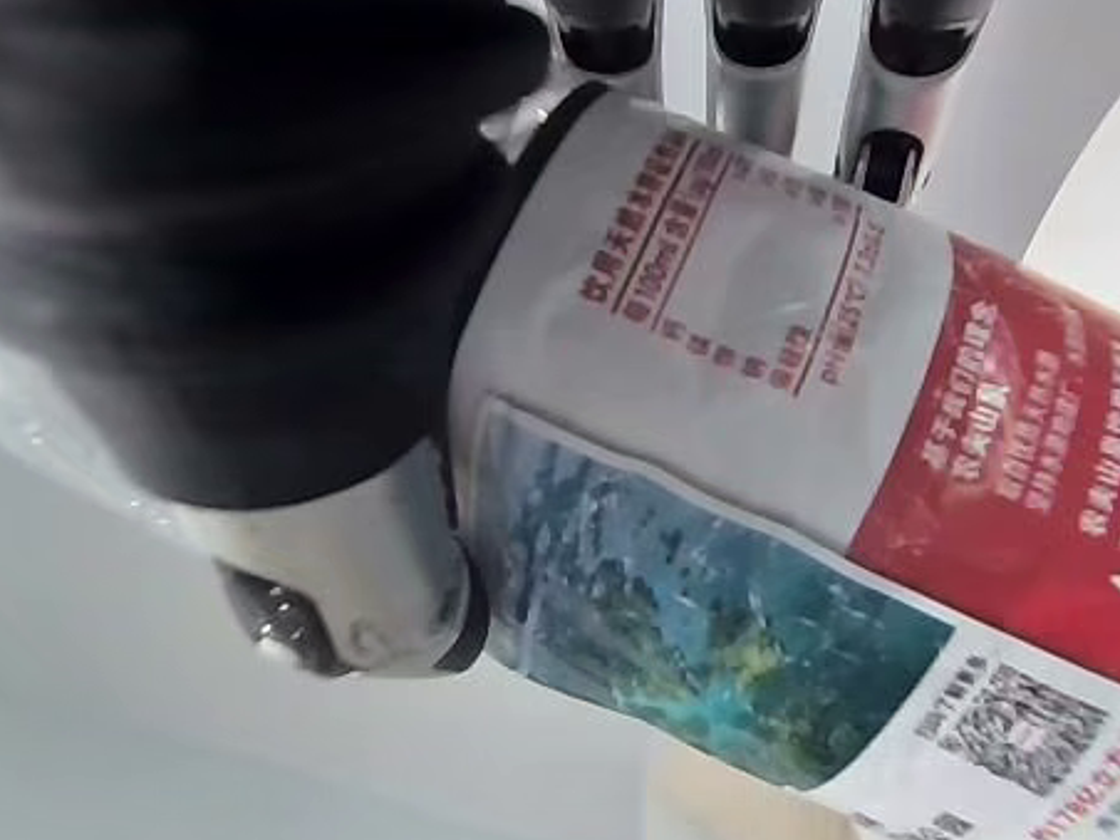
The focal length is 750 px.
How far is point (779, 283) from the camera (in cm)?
8.2
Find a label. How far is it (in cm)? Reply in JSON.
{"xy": [935, 496], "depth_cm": 7.7}
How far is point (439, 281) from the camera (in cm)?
6.3
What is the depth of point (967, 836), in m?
0.09
